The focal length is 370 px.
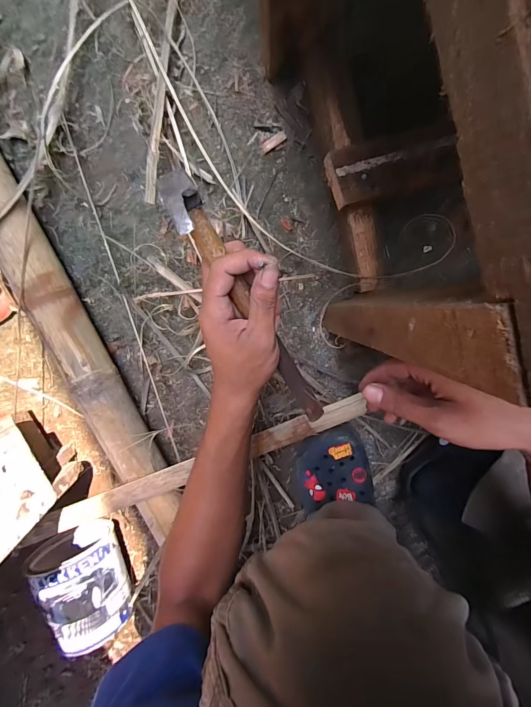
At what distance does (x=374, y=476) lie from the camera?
0.562 m

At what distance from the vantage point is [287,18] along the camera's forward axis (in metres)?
0.367

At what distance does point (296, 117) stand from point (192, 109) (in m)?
0.135

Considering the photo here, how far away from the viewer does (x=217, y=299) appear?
0.284m

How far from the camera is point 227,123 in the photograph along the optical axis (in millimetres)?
484

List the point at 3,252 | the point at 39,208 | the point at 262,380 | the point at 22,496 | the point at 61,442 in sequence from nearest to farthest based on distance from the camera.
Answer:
the point at 262,380, the point at 22,496, the point at 3,252, the point at 39,208, the point at 61,442

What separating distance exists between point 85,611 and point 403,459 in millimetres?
485

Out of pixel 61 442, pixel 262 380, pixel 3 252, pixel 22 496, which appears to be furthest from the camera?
pixel 61 442

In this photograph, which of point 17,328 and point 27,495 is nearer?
point 27,495

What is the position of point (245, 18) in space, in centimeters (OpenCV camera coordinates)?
(-2.5, -42.5, 46.6)

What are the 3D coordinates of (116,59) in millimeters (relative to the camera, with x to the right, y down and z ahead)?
(-188, -370, 463)

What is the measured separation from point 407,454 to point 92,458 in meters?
0.471

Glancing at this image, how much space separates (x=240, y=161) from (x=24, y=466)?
1.497ft

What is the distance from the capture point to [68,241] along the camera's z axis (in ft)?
1.622

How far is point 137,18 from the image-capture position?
0.421 metres

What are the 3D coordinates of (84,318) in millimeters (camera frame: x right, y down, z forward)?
(-232, -46, 472)

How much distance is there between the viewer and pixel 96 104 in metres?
0.467

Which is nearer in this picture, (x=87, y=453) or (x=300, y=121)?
(x=300, y=121)

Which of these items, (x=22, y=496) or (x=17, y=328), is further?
(x=17, y=328)

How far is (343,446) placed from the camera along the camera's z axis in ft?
1.657

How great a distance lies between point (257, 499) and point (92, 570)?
239mm

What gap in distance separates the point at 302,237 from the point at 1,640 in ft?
2.507

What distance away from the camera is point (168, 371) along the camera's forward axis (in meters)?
0.533
